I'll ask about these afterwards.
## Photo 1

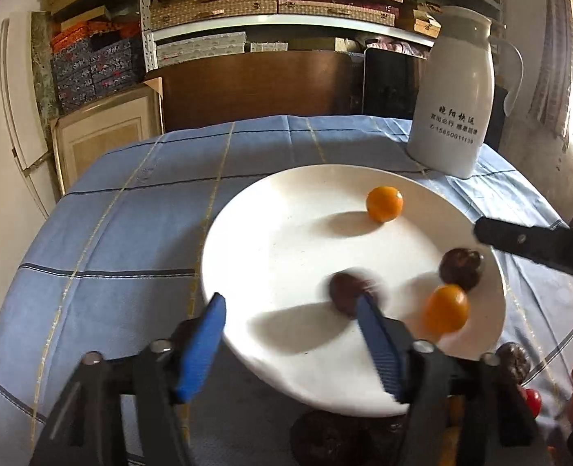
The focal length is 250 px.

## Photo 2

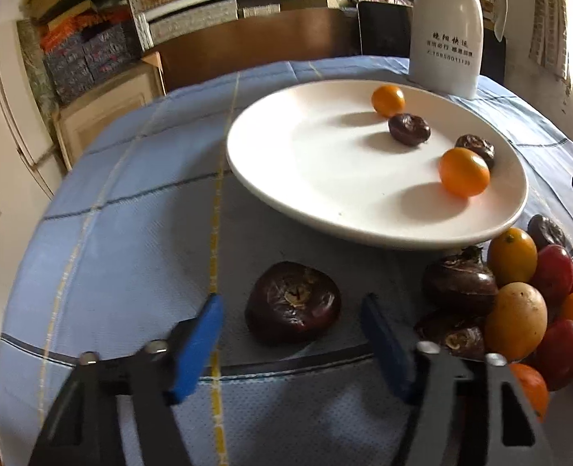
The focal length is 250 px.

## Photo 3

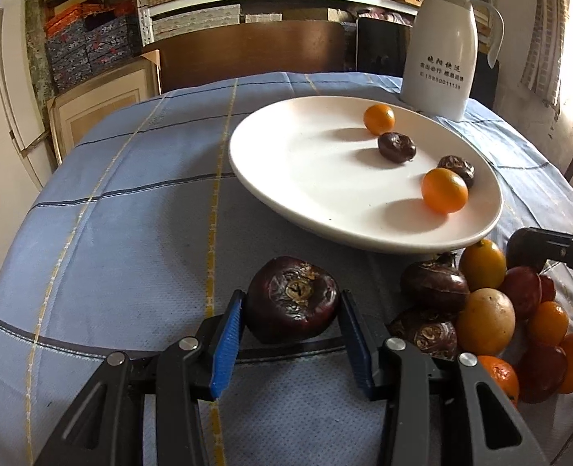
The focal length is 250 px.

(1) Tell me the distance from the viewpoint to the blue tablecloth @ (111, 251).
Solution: ~16.8 cm
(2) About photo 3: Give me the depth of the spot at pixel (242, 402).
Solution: ~10.3 cm
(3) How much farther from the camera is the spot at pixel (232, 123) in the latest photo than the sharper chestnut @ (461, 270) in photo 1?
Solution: 14.6 cm
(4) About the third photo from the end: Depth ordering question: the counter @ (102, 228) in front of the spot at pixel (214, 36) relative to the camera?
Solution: yes
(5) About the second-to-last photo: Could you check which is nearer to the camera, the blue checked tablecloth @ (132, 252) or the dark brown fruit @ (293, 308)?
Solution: the dark brown fruit
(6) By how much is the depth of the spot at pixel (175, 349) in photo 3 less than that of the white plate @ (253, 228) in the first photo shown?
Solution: 15.5 cm
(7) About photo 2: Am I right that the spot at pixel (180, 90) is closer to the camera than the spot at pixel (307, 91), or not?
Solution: no
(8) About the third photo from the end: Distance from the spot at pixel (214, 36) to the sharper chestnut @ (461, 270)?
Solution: ~114.9 cm
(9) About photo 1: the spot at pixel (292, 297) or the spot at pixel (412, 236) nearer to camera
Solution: the spot at pixel (292, 297)
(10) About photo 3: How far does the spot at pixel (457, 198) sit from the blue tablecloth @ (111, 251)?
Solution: ~27.6 cm
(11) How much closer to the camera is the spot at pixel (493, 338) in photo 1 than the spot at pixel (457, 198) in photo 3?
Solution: 4.1 cm
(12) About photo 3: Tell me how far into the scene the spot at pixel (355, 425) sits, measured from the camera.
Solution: ~9.3 cm
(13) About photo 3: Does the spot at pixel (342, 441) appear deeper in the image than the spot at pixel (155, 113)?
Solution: no
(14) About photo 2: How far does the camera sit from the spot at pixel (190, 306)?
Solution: ~13.6 cm
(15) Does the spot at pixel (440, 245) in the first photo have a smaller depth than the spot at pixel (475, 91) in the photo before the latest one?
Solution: yes
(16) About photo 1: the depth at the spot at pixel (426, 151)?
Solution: ~35.5 cm
